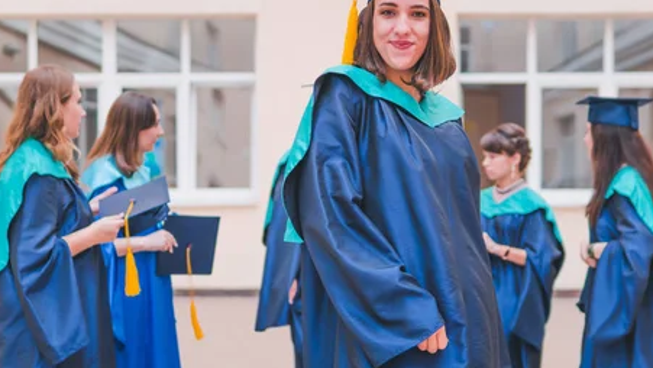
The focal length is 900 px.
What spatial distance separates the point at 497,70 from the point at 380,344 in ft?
31.2

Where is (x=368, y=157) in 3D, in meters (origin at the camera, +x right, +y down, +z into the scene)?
(0.12, -0.08, 2.52)

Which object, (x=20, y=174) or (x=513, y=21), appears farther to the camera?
(x=513, y=21)

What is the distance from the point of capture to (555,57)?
11320 mm

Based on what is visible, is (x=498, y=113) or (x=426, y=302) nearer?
(x=426, y=302)

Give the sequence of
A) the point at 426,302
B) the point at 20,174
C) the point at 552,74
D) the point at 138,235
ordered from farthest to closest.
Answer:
the point at 552,74
the point at 138,235
the point at 20,174
the point at 426,302

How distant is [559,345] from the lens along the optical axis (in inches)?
318

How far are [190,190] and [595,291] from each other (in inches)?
302

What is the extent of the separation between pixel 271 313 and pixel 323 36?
6.55 m

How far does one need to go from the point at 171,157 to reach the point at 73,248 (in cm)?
806

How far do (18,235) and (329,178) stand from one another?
5.06ft

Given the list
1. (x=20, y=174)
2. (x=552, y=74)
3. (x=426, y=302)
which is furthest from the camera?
(x=552, y=74)

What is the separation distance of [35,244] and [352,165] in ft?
4.96

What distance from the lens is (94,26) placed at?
1133 cm

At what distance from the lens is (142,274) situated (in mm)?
4570

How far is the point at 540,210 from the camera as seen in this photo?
5.00 meters

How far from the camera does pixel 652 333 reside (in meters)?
4.41

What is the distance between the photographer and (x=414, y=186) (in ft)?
8.13

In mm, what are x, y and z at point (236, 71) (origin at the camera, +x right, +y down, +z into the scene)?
(-1141, -1429, 11462)

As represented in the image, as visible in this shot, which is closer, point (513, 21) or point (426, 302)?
point (426, 302)

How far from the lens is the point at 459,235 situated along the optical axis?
8.42 feet

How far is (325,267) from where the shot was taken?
244 centimetres

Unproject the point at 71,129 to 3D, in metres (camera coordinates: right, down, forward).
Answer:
(-1.05, -0.22, 3.74)
